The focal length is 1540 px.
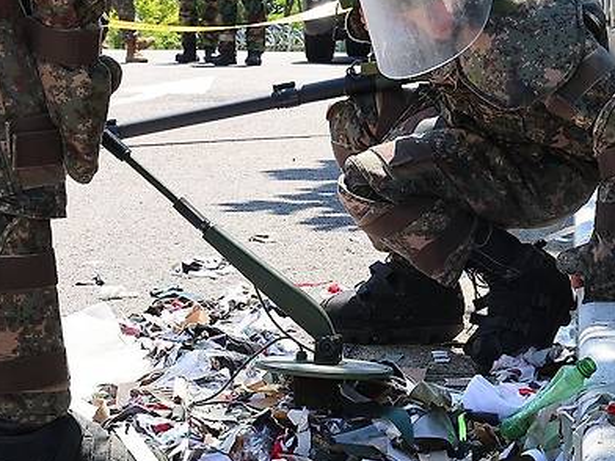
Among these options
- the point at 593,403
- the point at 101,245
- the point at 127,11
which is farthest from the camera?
the point at 127,11

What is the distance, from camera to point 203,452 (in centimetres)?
351

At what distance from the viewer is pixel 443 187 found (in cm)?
427

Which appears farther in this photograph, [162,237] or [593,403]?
[162,237]

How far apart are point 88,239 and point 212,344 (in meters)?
1.94

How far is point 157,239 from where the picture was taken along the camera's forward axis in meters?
6.24

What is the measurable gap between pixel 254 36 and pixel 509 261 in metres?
14.1

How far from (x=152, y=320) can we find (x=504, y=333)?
1.19 m

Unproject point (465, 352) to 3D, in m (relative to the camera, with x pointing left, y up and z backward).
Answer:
(-0.44, -0.34, -4.31)

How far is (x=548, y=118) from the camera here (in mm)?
4133

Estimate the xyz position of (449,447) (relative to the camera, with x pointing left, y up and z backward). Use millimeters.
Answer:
(-318, -486, -3457)

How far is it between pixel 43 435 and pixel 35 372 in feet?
0.46

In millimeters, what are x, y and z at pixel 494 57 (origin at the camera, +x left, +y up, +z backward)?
(-474, 438, -3884)

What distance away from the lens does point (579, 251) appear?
13.1 ft

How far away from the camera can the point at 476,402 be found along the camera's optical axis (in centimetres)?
363

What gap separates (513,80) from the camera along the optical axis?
389 cm

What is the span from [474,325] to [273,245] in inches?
64.8

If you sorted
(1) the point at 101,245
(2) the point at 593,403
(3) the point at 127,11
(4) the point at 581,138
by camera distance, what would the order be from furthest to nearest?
(3) the point at 127,11, (1) the point at 101,245, (4) the point at 581,138, (2) the point at 593,403

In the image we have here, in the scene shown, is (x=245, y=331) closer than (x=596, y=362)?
No

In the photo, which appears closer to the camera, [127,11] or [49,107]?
[49,107]

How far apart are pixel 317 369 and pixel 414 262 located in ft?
2.47

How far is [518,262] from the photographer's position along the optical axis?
4216 millimetres

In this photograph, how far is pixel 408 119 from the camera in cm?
466
